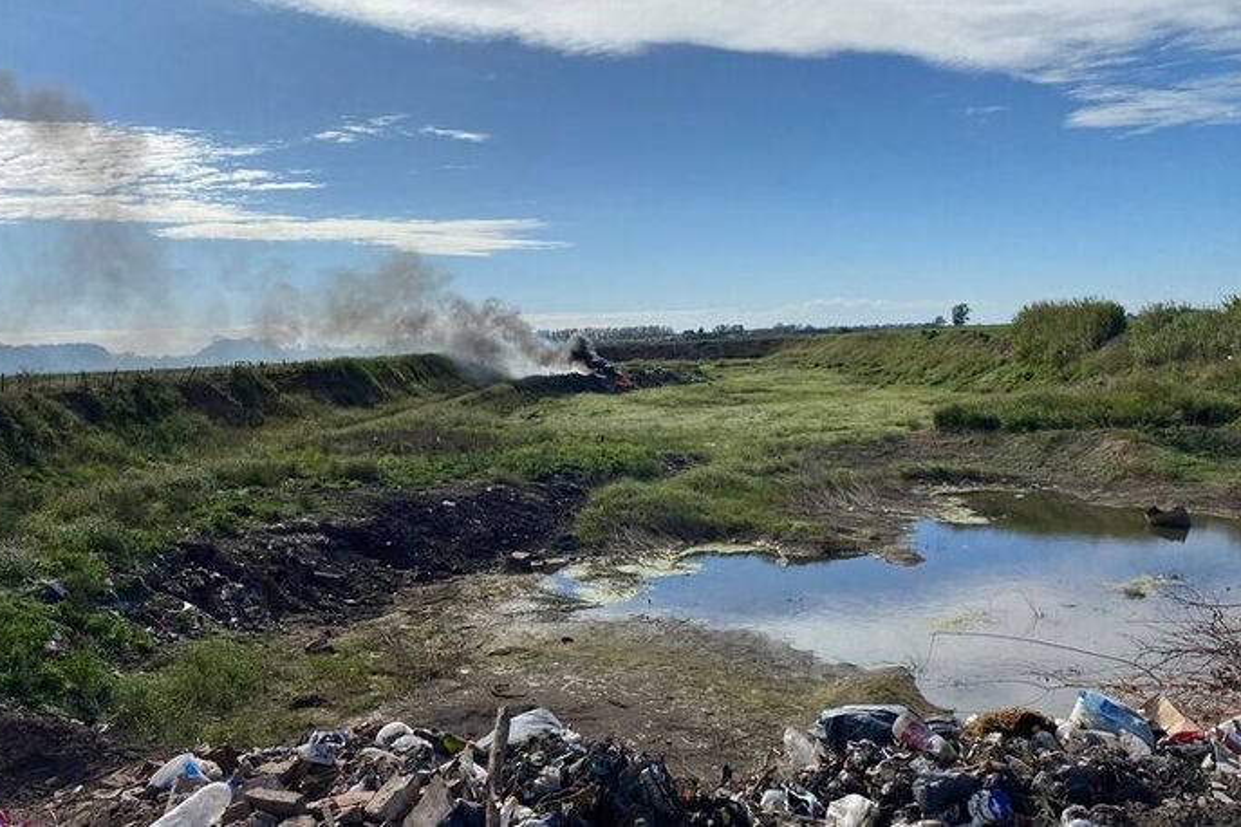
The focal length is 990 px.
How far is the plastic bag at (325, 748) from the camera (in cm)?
665.2
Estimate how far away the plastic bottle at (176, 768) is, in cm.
652.3
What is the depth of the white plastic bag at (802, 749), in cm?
696.3
